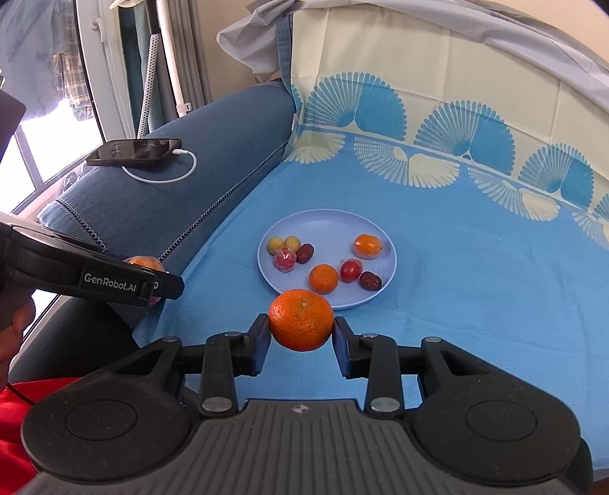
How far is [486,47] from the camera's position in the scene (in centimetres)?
43.1

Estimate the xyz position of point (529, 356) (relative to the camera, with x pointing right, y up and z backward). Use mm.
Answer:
(308, -138, -277)

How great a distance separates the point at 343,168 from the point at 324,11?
44.0 cm

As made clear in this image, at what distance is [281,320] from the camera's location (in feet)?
0.436

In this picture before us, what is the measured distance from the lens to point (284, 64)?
2.127 feet

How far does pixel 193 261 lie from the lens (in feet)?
1.319

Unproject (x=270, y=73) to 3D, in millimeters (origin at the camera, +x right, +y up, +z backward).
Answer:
(-95, 541, -721)

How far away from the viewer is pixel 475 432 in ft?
0.139

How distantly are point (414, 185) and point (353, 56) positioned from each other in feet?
1.184

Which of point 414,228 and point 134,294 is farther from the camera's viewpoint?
point 414,228

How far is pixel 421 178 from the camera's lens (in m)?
0.591

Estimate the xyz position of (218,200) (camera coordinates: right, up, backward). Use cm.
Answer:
(-14.6, 9.6, -47.4)

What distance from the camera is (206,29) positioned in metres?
0.795

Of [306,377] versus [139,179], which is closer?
[306,377]

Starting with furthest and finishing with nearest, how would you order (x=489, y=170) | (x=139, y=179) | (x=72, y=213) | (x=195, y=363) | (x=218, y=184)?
(x=489, y=170) → (x=218, y=184) → (x=139, y=179) → (x=72, y=213) → (x=195, y=363)

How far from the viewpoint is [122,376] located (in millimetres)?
63

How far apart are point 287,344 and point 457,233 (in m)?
0.443

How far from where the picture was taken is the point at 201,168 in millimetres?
418

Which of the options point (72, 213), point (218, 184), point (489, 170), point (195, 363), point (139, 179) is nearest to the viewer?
point (195, 363)

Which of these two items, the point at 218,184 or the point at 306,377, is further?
the point at 218,184

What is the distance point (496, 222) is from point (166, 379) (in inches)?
23.75

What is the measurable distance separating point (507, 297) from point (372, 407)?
421 millimetres

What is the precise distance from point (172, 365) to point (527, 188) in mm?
813
